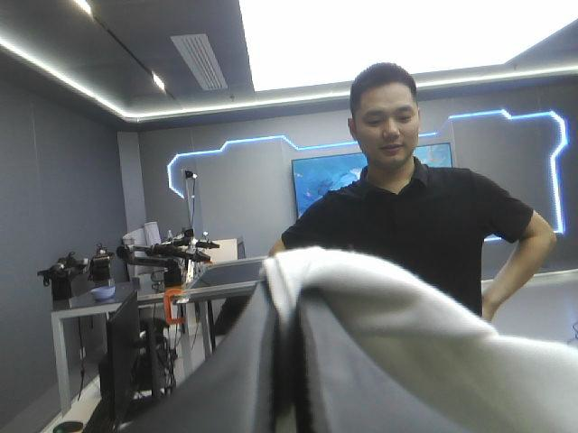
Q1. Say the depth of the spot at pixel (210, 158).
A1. 483.5 cm

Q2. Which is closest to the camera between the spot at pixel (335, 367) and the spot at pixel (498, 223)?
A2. the spot at pixel (335, 367)

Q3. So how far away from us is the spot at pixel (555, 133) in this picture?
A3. 462.1 cm

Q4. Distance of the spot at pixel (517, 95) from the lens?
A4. 469.0 cm

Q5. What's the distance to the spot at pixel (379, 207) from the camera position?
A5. 107.3 cm

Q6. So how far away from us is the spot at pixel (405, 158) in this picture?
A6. 104.6 cm

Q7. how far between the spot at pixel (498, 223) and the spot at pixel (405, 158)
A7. 26.7 cm

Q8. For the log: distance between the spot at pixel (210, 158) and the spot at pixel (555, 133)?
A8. 358.8 cm

